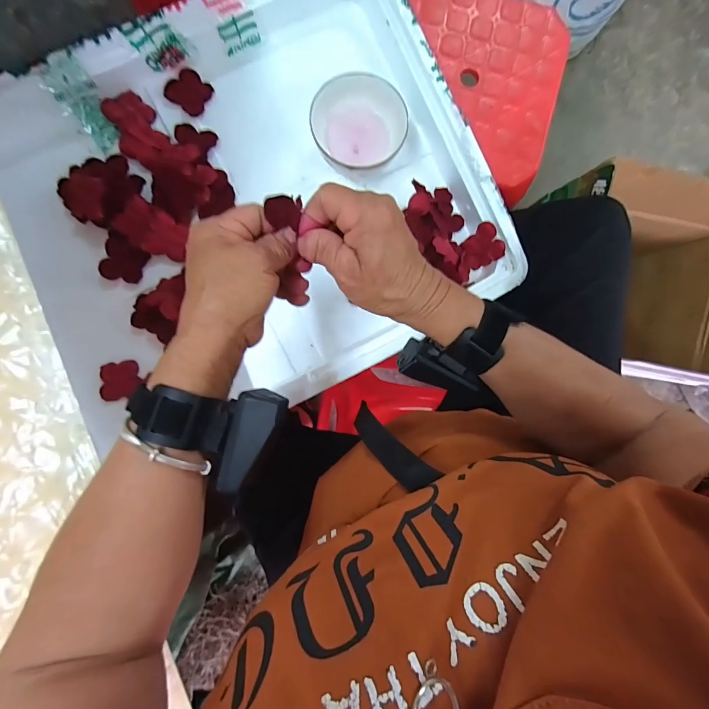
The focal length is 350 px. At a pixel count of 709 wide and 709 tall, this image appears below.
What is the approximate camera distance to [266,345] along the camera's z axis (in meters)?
0.458

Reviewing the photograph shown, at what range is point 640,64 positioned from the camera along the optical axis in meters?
0.960

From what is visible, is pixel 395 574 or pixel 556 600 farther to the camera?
pixel 395 574

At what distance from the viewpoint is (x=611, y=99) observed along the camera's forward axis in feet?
3.176

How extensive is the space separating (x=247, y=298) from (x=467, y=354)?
16.0 cm

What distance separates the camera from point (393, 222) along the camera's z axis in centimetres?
23.1

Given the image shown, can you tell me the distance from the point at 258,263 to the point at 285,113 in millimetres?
332

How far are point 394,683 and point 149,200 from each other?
0.499 meters

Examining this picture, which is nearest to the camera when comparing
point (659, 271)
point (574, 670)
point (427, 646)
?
point (574, 670)

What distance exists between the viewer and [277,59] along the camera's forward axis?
1.500ft

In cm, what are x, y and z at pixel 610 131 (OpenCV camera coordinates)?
(70.0, -60.9, 96.9)

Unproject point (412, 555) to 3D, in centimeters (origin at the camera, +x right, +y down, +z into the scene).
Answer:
(3.2, 11.0, 19.5)

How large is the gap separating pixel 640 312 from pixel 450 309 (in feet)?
2.448

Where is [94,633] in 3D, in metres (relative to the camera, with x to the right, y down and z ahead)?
(-0.137, 0.146, 0.186)

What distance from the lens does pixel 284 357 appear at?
462 mm

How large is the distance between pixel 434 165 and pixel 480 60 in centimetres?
18.9

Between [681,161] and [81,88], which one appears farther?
[681,161]

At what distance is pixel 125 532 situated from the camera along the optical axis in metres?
0.208

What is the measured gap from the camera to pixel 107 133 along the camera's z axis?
1.439 feet

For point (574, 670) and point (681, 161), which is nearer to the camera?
point (574, 670)

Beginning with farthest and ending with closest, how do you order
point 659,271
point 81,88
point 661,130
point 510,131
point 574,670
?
point 661,130 > point 659,271 > point 510,131 > point 81,88 > point 574,670

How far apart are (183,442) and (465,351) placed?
20.1 centimetres

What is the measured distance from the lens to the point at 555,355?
10.06 inches
